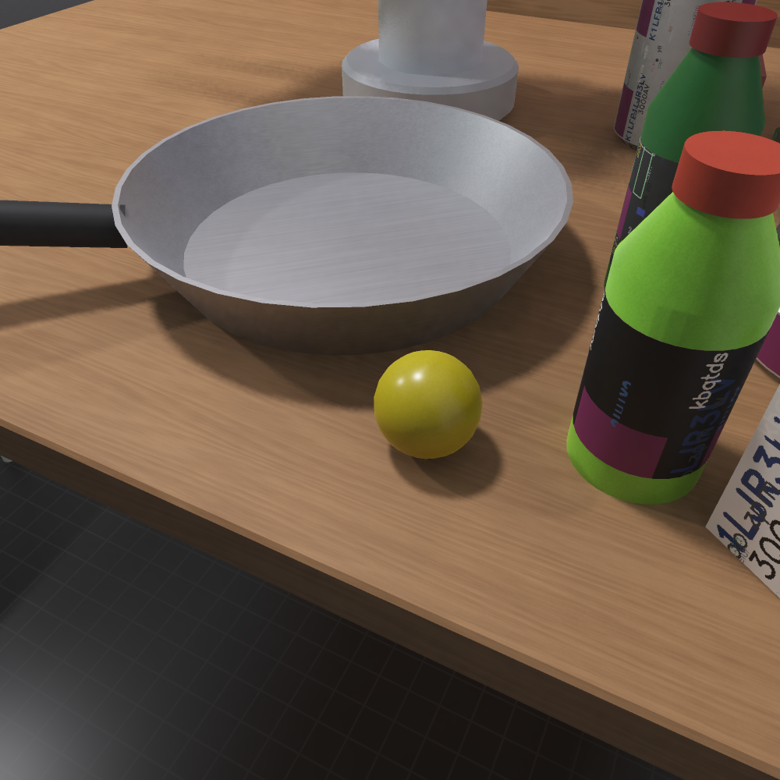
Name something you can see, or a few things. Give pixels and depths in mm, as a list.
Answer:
- ball (427, 404): 249 mm
- pan (327, 219): 415 mm

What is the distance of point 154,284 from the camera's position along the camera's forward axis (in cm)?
37.1

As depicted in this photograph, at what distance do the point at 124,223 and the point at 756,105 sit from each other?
0.289 meters

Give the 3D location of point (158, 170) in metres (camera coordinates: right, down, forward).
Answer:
(-0.133, -0.126, 0.392)

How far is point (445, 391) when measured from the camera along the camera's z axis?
9.86 inches

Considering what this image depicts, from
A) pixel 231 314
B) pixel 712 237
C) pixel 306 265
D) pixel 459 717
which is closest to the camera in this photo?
pixel 712 237

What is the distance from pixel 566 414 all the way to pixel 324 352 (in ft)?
0.375

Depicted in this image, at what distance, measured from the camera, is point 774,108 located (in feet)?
1.840

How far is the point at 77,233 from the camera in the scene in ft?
1.099

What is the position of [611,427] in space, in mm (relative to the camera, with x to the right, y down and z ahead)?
(80, 13, 245)

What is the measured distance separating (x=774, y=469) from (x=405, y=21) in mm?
418

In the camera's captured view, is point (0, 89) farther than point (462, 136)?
Yes

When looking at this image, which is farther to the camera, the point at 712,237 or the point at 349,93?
the point at 349,93

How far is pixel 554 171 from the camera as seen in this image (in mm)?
378

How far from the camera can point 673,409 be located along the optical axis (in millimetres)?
227

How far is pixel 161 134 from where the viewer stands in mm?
520

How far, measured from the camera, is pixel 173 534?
0.281 meters
